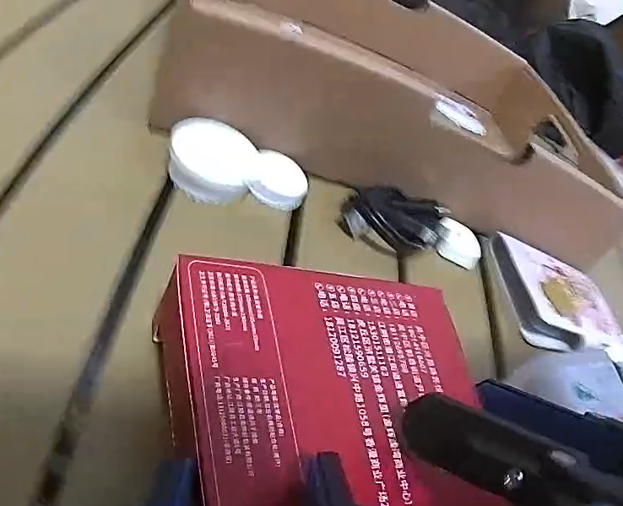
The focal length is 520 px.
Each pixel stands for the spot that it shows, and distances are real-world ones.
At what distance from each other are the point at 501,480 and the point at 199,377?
3.21 inches

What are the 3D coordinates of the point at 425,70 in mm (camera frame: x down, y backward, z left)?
(-169, -451, -107)

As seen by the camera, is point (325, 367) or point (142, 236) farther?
point (142, 236)

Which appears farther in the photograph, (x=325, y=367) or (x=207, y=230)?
(x=207, y=230)

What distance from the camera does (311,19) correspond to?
1.316ft

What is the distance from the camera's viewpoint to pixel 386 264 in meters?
0.254

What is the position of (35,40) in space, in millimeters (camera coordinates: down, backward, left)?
(-127, -247, 149)

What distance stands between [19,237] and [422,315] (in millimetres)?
147

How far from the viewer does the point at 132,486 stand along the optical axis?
13.4cm

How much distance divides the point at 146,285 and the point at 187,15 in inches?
4.35

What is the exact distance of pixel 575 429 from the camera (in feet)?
0.512

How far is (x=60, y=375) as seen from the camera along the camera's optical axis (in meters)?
0.144

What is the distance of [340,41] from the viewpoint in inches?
16.15

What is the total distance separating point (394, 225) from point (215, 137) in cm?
9.7

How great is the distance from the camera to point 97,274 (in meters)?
0.174

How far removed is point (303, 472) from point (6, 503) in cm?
8.3

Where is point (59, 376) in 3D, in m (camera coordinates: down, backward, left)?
(0.037, -0.144, 0.078)

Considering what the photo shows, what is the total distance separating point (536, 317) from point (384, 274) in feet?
0.301

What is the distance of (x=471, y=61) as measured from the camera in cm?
45.1

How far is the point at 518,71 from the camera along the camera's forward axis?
0.450m

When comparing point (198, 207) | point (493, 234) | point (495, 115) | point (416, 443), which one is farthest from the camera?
point (495, 115)

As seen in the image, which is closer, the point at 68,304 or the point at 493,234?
the point at 68,304

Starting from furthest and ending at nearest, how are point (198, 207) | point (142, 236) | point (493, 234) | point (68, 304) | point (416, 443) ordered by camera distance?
point (493, 234) → point (198, 207) → point (142, 236) → point (68, 304) → point (416, 443)
